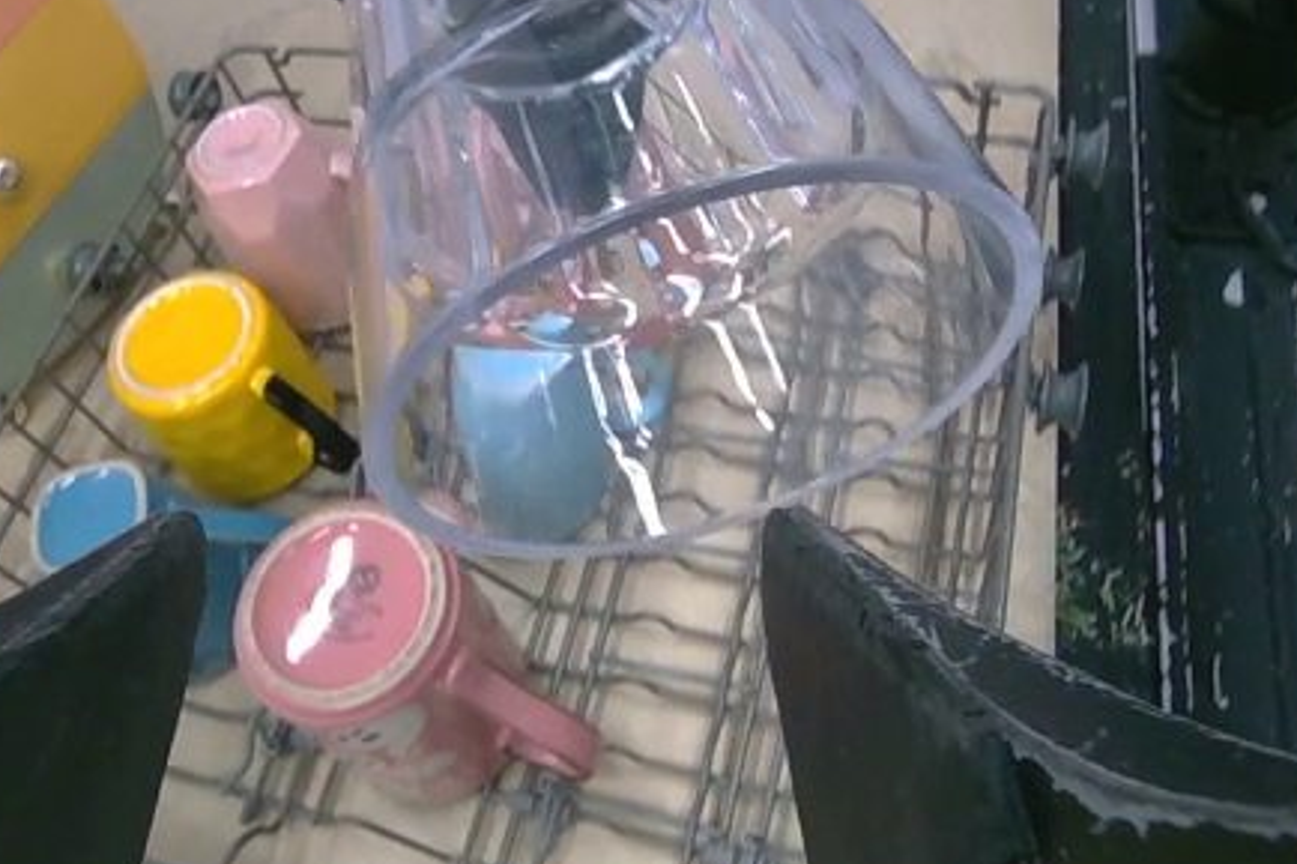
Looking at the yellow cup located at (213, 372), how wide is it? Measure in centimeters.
11.3 cm
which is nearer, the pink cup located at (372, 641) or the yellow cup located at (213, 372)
the pink cup
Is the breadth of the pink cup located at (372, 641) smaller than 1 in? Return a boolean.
false
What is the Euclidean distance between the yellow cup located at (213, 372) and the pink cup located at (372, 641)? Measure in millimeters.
178 mm
